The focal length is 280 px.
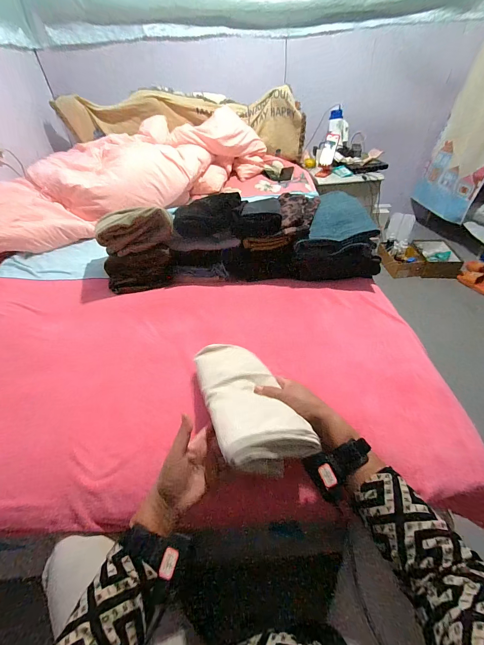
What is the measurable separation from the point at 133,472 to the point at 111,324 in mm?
446

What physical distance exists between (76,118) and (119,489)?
198.6 centimetres

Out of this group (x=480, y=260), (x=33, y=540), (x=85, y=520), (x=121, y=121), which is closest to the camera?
(x=85, y=520)

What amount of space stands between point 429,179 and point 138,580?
2631 millimetres

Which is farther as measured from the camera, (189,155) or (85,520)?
(189,155)

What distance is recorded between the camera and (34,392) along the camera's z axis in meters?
0.625

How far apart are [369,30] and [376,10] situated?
0.091m

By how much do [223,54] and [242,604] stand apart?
7.994 ft

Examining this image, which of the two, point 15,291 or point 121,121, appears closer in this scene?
point 15,291

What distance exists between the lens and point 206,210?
925 millimetres

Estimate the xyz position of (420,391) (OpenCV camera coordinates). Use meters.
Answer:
(0.363, 0.140, 0.576)

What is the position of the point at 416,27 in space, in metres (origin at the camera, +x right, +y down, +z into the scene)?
(1.033, -1.742, 1.673)

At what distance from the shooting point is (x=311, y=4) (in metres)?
1.605

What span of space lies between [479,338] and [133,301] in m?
1.876

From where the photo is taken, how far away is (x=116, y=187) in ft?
4.097

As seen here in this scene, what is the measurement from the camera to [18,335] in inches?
29.73

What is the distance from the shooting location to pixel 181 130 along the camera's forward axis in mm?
1511

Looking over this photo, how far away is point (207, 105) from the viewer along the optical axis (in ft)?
5.408

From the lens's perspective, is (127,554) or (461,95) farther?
(461,95)

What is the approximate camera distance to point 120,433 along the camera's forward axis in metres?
0.552

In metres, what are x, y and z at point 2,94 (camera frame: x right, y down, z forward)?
(-1.221, -1.159, 1.443)

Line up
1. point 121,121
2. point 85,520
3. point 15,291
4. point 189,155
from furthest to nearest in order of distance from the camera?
1. point 121,121
2. point 189,155
3. point 15,291
4. point 85,520

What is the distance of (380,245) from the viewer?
1883 mm
